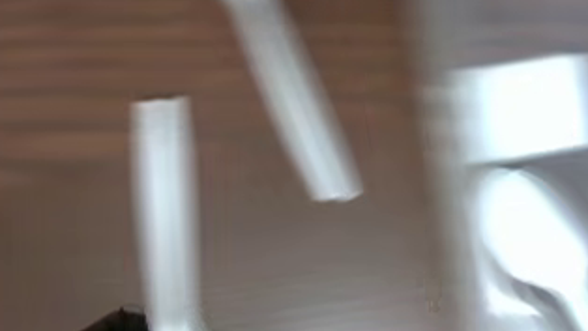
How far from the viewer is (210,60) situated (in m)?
0.28

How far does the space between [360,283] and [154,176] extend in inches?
4.19

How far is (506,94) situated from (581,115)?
3.9cm

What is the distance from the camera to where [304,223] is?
0.29m

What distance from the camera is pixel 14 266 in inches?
11.36

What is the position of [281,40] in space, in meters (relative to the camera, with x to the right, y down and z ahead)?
(-0.005, -0.058, 0.281)

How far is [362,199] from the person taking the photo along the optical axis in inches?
11.21

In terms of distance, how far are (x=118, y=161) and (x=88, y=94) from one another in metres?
0.03

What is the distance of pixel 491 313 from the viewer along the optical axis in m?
0.29

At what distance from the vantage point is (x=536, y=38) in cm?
27.8

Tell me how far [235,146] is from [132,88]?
0.174 feet

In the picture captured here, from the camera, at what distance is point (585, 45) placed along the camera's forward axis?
0.910 ft

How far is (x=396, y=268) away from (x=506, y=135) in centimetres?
8.2

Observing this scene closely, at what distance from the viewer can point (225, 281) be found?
0.29 m

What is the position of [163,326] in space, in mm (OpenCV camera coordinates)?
(-58, 72, 288)

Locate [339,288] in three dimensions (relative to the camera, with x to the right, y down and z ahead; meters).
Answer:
(0.022, 0.057, 0.287)

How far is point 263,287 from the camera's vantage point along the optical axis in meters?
0.29

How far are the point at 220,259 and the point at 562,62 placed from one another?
7.36 inches
